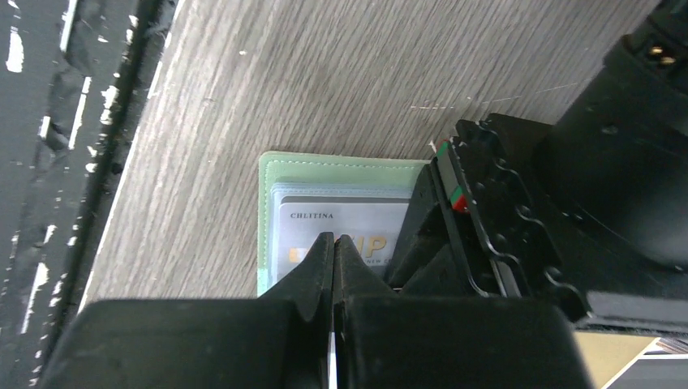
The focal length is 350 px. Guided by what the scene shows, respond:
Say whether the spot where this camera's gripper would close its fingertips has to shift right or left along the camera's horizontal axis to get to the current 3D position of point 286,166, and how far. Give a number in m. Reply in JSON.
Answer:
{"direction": "left", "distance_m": 0.019}

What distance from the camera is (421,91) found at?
0.148 meters

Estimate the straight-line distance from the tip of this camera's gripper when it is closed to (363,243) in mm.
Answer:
17

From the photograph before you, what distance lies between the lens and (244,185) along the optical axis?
0.495 feet

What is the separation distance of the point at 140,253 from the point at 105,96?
6.8 centimetres

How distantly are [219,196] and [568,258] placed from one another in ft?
0.418

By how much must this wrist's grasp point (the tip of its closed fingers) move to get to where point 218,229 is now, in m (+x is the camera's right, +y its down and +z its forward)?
(-0.051, -0.004, 0.008)

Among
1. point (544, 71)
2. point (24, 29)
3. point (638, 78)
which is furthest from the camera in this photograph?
point (544, 71)

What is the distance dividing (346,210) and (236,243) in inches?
2.13

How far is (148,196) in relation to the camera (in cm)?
14.5

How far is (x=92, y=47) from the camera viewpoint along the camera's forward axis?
0.120m

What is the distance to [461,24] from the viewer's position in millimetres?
140

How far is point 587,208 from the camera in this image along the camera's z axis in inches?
3.84

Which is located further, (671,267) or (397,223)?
(397,223)

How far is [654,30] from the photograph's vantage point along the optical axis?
8.1 cm

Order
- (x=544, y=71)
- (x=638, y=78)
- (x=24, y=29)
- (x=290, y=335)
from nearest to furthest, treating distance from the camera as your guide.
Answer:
1. (x=290, y=335)
2. (x=638, y=78)
3. (x=24, y=29)
4. (x=544, y=71)

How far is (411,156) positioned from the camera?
0.524 ft

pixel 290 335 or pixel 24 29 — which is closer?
pixel 290 335

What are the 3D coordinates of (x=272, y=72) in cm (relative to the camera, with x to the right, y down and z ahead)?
(-2.6, -4.8, 13.4)

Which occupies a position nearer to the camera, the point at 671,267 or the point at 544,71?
the point at 671,267

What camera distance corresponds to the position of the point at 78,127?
0.424 feet

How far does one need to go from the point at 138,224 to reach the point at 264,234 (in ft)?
0.174

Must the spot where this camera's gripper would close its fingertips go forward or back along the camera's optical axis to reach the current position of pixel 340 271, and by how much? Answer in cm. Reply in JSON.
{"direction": "back", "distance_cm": 5.1}

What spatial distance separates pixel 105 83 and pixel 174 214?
2.20 inches

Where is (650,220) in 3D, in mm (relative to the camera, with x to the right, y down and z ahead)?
(79, 6, 88)

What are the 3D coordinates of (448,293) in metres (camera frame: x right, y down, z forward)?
(0.033, 0.029, 0.108)

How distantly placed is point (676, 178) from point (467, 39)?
90 millimetres
